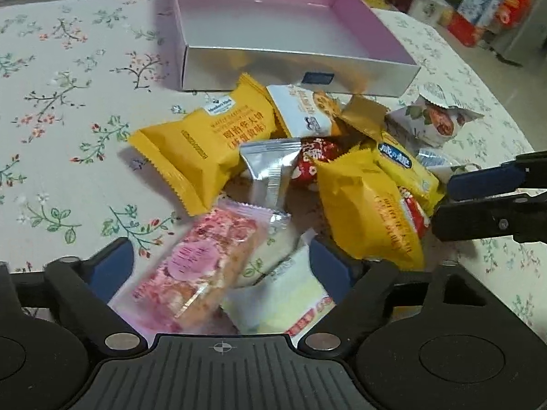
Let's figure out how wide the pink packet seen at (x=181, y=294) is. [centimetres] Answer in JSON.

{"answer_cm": 3.7}

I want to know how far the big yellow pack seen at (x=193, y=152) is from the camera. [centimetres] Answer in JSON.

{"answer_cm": 21.0}

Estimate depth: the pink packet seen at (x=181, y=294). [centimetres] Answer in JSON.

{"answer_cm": 15.4}

